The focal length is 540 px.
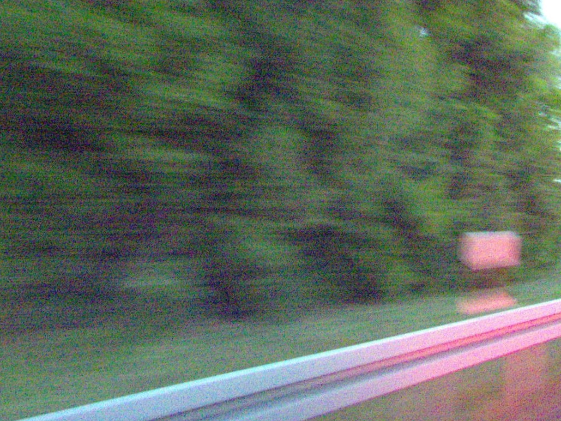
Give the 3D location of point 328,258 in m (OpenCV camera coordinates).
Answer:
(0.86, 0.81, 9.50)

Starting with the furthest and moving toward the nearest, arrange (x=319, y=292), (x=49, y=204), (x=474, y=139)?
1. (x=474, y=139)
2. (x=319, y=292)
3. (x=49, y=204)

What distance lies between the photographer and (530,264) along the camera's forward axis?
1507cm

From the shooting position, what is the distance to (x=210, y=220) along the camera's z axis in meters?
8.01

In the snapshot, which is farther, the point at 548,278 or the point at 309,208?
the point at 548,278

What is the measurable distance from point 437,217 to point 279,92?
3884 mm

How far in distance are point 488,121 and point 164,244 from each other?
8.39 metres

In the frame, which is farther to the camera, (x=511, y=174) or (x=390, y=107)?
(x=511, y=174)

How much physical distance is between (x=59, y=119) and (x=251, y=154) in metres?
3.31

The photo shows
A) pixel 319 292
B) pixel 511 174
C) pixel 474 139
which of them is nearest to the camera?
pixel 319 292

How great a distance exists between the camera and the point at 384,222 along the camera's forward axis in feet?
35.4

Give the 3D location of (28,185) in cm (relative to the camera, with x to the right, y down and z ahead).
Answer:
(-312, -30, 692)

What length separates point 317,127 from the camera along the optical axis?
8987 millimetres

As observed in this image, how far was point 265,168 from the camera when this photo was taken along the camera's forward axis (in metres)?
8.05

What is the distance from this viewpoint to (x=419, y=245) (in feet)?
37.0

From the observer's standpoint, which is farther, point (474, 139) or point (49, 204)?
point (474, 139)

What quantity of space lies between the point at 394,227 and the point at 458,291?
3.13 metres

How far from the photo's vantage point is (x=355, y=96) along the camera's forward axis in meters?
9.23

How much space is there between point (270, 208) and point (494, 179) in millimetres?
8444

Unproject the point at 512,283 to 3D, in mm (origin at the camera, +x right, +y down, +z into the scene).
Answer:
(5936, 1791, 13521)

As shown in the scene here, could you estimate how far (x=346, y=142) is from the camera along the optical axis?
871 centimetres

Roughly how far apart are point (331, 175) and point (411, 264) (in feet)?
7.73

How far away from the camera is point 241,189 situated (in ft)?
26.9
